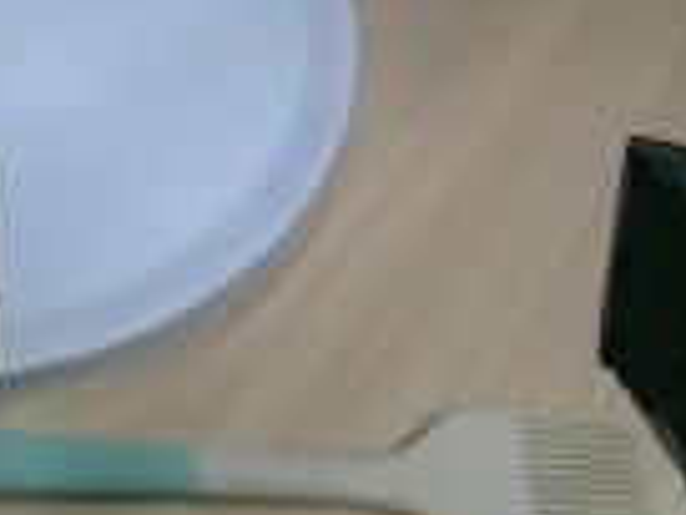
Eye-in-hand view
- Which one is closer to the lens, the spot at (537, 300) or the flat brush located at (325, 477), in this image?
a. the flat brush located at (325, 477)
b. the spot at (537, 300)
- a. the flat brush located at (325, 477)
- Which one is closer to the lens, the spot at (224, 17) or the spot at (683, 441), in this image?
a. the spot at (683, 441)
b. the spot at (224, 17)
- a. the spot at (683, 441)
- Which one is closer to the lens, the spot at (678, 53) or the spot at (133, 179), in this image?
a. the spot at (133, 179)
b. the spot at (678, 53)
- a. the spot at (133, 179)
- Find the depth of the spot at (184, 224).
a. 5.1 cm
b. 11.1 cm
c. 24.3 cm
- c. 24.3 cm
